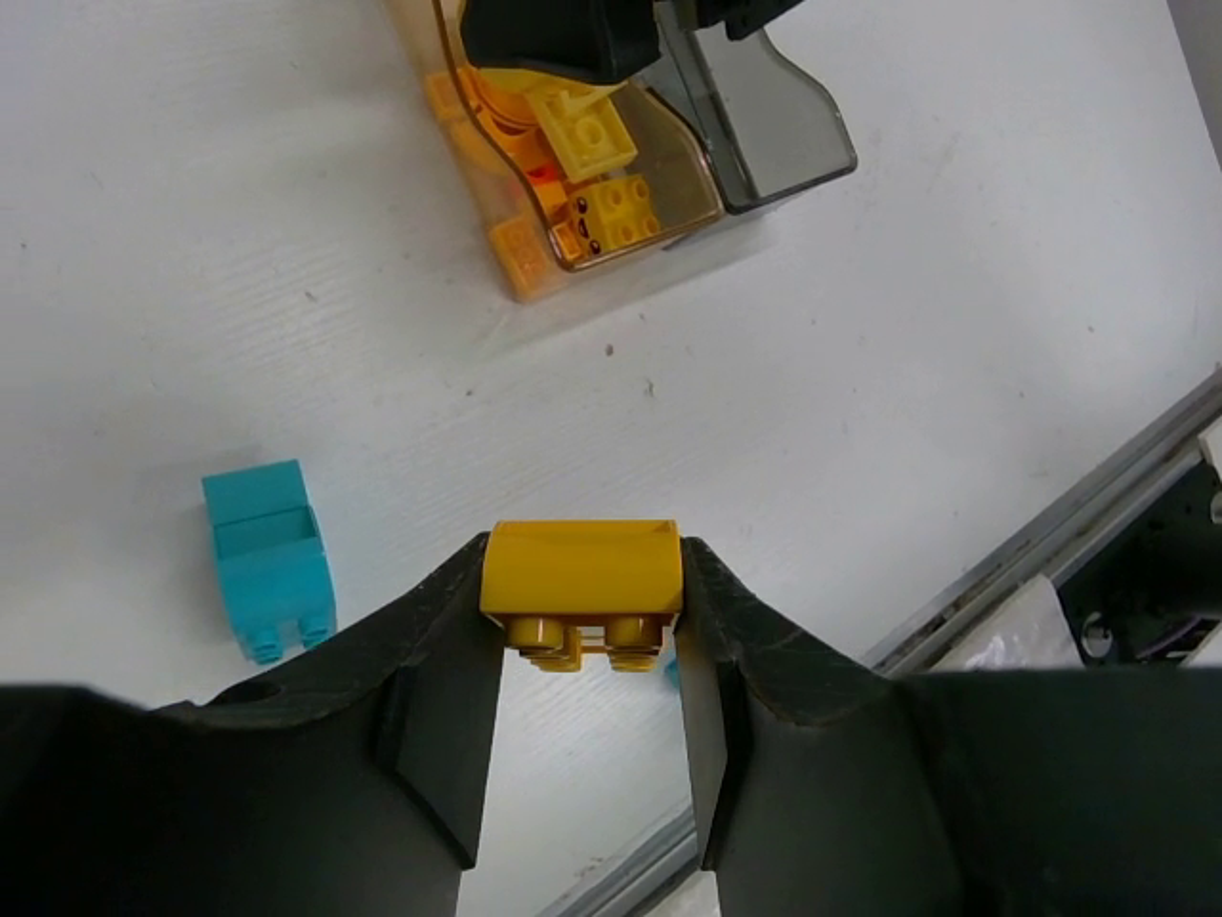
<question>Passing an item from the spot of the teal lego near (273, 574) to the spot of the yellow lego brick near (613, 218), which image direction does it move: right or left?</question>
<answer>right</answer>
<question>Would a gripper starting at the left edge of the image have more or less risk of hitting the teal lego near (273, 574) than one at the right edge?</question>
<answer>more</answer>
